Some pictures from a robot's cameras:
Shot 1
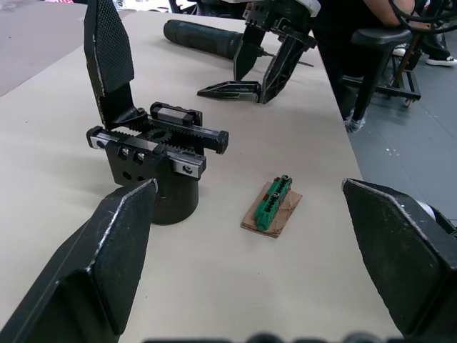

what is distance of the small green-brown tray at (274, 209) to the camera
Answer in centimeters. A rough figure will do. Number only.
20
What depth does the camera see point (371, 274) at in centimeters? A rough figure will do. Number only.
8
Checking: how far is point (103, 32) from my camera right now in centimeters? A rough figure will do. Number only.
14
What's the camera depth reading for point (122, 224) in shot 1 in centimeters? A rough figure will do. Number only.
7
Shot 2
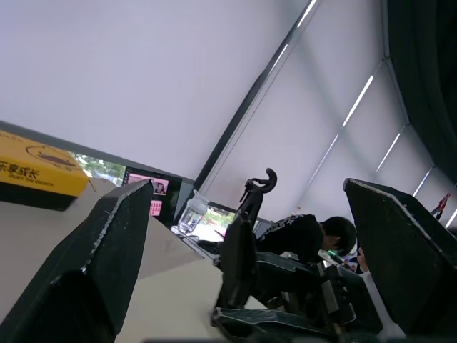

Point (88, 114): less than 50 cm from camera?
No.
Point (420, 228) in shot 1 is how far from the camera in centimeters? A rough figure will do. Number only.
7
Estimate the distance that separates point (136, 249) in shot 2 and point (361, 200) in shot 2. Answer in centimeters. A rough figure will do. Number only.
7
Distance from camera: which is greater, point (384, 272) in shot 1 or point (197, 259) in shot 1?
point (197, 259) in shot 1
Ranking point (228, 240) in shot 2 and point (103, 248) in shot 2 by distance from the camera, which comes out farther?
point (228, 240) in shot 2
